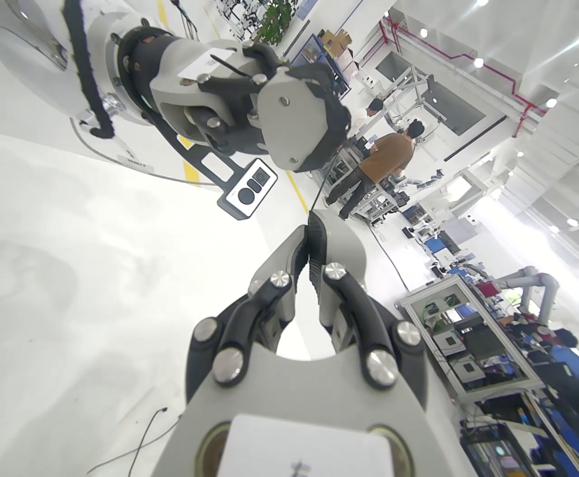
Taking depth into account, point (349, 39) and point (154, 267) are 18 feet apart.
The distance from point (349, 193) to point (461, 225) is 14 feet.
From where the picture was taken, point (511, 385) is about 7 feet away.
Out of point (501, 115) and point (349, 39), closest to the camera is point (349, 39).
